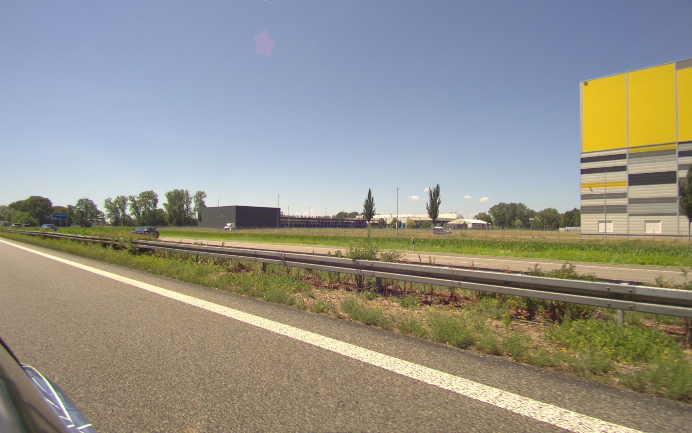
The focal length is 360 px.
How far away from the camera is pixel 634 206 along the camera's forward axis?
6077cm

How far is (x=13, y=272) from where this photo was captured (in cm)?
1071

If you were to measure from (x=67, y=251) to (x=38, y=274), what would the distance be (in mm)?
9933

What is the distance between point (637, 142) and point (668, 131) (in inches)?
160

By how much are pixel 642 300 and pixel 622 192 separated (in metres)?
73.2

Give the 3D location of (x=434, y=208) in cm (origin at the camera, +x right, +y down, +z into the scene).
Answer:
(1717, -131, 6592)

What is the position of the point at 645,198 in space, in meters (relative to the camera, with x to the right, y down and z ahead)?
(50.69, -2.62, 59.83)

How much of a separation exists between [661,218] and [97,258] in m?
75.9

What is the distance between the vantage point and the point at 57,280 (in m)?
9.17

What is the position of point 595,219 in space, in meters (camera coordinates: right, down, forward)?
(45.64, 0.78, 64.28)

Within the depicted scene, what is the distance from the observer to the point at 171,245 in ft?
43.6

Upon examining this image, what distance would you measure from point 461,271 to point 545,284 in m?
1.20

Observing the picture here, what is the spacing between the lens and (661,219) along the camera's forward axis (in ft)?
192

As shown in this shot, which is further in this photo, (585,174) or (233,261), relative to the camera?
(585,174)

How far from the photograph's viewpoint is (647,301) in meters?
4.24

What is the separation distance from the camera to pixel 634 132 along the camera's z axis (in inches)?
2409

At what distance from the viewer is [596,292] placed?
4.66 meters

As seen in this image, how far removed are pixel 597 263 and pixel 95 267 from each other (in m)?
22.0

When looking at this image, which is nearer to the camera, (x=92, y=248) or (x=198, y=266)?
(x=198, y=266)

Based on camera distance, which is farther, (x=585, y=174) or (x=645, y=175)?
(x=585, y=174)

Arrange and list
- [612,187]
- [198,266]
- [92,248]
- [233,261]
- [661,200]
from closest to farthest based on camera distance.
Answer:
[198,266] < [233,261] < [92,248] < [661,200] < [612,187]

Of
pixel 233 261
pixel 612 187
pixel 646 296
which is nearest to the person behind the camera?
pixel 646 296

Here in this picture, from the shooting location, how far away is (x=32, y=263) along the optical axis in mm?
13514
